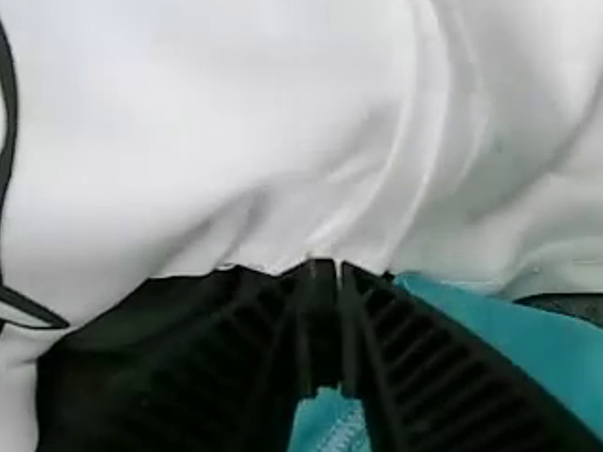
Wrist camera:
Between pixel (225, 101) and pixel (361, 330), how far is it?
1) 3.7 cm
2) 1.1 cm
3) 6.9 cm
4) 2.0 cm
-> 3
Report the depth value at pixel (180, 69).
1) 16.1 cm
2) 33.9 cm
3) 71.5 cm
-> 1
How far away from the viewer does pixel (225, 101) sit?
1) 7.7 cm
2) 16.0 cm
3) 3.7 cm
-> 2
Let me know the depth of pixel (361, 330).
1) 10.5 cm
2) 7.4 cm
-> 1
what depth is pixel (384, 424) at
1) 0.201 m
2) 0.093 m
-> 2
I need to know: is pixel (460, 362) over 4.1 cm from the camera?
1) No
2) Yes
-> 2
